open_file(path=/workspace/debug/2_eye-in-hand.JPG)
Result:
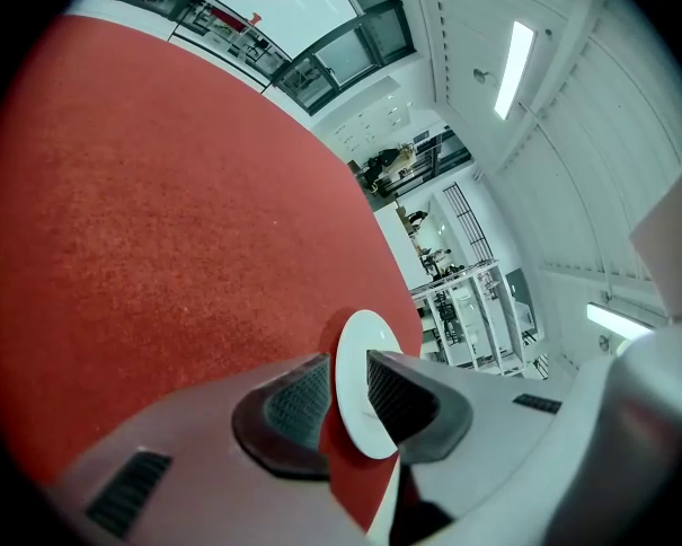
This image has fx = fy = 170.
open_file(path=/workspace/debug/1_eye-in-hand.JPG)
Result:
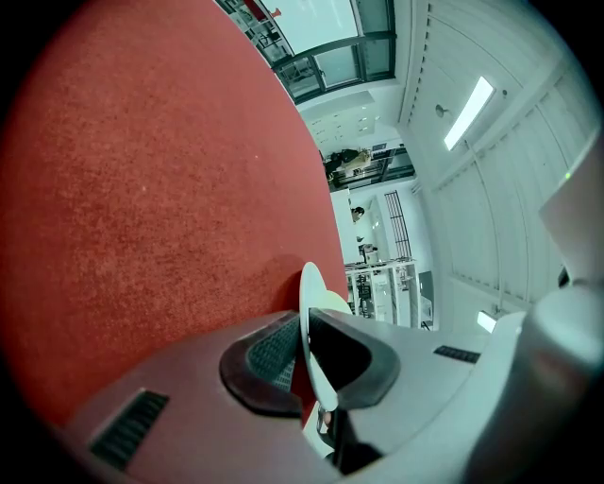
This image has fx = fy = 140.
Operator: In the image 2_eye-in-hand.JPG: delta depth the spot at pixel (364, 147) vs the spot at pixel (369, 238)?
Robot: About 185.5 centimeters.
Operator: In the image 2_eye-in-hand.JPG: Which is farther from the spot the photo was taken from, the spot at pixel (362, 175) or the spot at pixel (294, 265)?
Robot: The spot at pixel (362, 175).
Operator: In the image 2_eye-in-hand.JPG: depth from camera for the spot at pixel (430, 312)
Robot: About 200.7 centimeters.
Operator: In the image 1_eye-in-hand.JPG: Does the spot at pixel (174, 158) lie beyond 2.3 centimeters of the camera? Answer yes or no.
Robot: Yes.
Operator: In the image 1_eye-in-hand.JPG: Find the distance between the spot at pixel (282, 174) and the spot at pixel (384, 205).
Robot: About 556.8 centimeters.
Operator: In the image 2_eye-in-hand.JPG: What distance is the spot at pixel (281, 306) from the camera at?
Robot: About 9.8 centimeters.
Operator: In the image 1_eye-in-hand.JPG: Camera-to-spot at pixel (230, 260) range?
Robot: About 7.1 centimeters.
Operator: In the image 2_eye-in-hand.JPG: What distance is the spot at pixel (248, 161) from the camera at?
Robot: About 11.7 centimeters.
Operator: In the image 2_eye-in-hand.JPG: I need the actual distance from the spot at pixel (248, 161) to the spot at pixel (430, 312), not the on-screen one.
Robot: About 231.6 centimeters.
